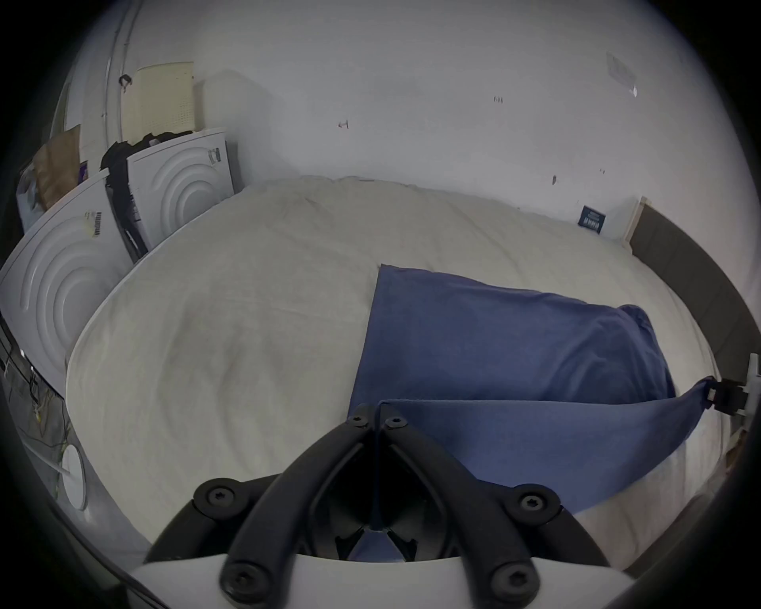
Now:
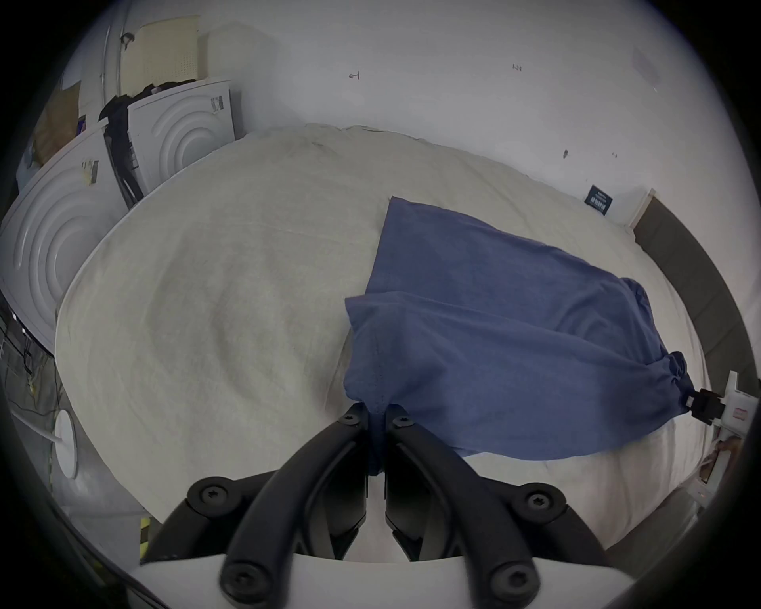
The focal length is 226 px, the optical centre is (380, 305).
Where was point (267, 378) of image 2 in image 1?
[271, 458]
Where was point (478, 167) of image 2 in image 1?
[468, 210]
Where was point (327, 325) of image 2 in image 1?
[321, 410]
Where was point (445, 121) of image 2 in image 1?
[433, 163]
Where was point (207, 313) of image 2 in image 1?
[212, 394]
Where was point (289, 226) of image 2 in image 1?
[283, 304]
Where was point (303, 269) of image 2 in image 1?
[297, 352]
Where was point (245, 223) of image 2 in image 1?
[242, 299]
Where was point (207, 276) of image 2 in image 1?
[210, 356]
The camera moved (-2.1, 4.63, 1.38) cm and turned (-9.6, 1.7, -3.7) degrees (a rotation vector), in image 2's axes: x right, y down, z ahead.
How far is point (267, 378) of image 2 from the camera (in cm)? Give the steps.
Match in image 1: (271, 458)
Lens distortion: too large to triangulate
Depth by eye ≈ 16.5 cm
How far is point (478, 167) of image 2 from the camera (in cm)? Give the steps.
Match in image 1: (468, 210)
Lens distortion: too large to triangulate
Depth by eye ≈ 58.8 cm
